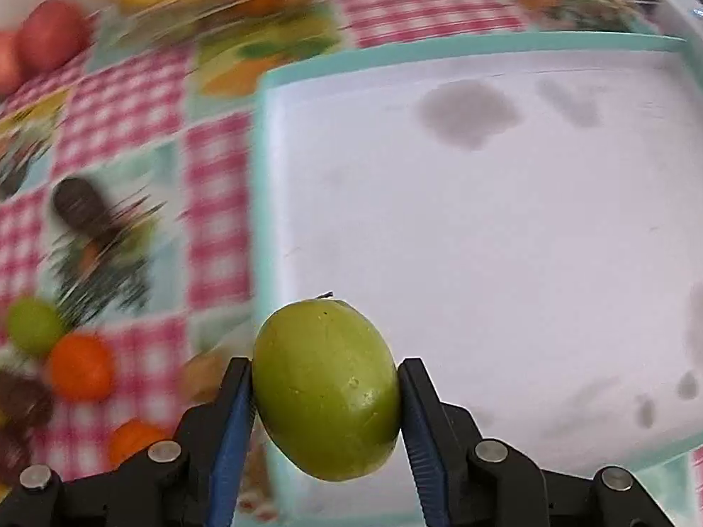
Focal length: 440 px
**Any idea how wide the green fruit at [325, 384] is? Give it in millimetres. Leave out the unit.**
35

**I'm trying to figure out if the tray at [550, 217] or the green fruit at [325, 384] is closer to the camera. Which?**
green fruit

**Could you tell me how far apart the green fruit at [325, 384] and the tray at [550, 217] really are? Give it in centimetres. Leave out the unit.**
16.1

